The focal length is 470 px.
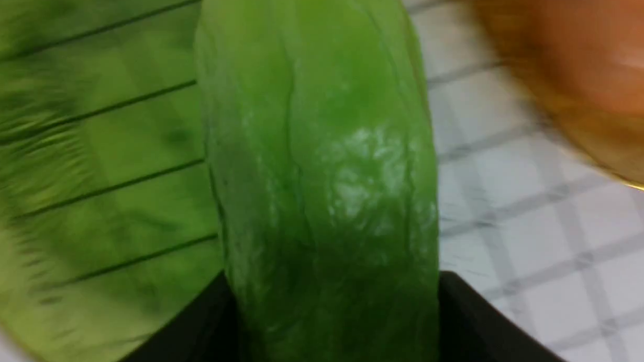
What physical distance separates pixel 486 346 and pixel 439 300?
0.85 inches

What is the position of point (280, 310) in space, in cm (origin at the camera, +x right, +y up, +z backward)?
(-0.8, -2.5, -9.1)

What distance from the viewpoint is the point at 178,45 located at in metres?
0.248

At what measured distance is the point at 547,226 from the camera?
0.866 ft

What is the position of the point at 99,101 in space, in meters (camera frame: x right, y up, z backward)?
(-0.113, 0.040, -0.245)

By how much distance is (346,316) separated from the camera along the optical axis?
91 mm

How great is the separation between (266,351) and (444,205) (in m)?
0.185

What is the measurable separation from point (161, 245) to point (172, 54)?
0.100 m

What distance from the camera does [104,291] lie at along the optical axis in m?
0.244

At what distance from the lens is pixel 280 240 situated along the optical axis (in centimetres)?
8.9

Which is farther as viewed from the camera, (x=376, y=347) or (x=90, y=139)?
(x=90, y=139)

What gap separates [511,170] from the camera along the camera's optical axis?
10.32 inches

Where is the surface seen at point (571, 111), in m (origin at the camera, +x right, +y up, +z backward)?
(0.135, 0.038, -0.256)

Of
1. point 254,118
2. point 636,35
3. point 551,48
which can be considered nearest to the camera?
point 254,118

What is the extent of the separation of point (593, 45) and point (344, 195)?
8.76 inches

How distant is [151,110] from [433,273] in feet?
0.642

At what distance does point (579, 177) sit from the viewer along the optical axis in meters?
0.265

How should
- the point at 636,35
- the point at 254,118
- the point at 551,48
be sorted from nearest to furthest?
1. the point at 254,118
2. the point at 636,35
3. the point at 551,48

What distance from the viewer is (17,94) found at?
0.239m

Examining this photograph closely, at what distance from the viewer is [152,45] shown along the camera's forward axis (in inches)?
9.73

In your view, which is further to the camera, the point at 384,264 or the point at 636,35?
the point at 636,35

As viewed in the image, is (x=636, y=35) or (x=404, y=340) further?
(x=636, y=35)

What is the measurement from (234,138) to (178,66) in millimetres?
176
